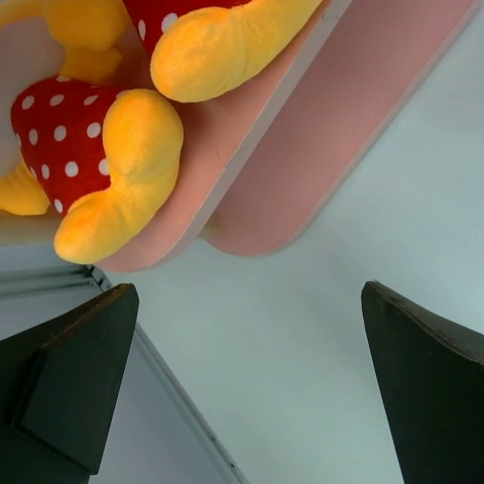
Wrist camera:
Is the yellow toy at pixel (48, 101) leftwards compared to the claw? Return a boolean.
True
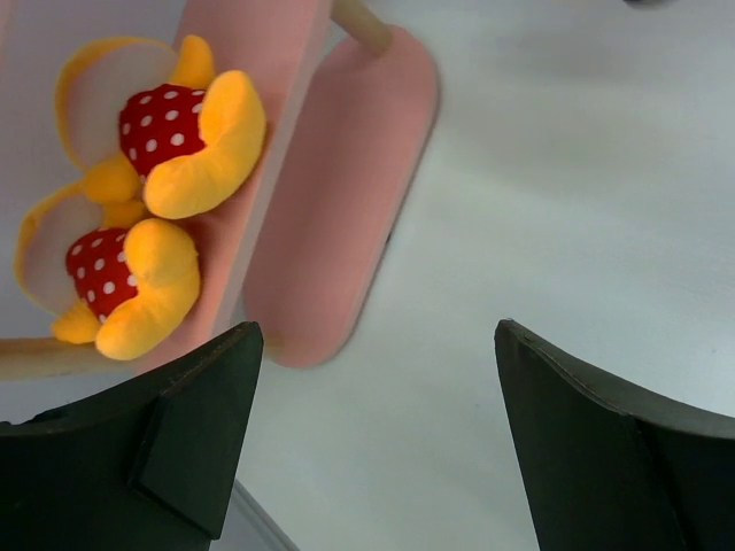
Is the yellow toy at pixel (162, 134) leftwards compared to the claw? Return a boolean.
True
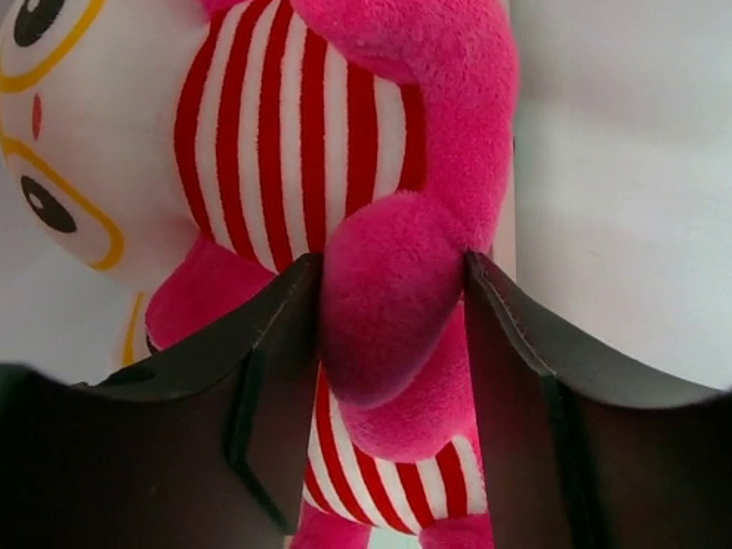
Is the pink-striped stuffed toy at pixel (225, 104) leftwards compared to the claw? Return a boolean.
True
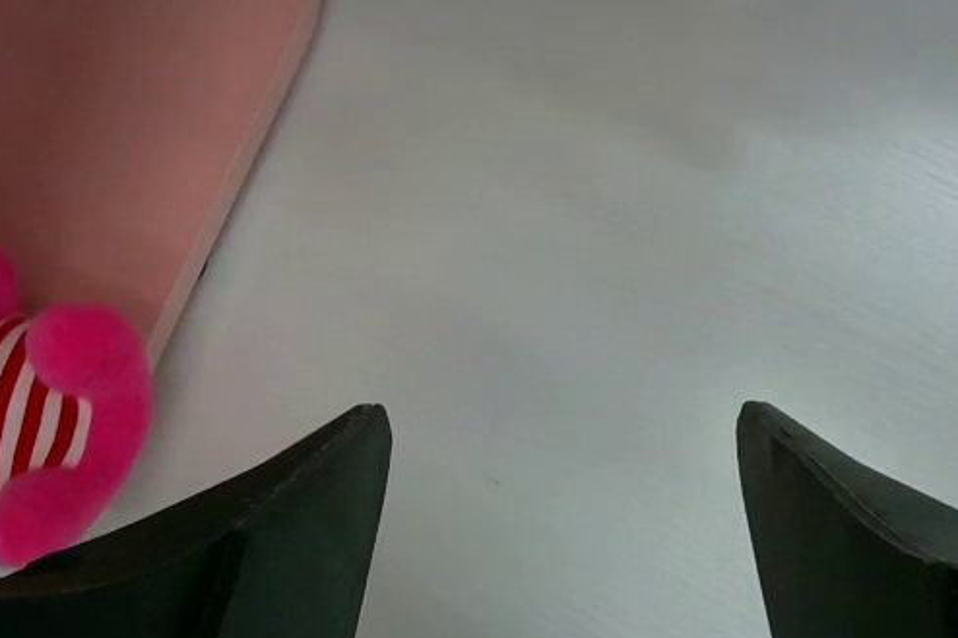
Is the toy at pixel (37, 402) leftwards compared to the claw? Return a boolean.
True
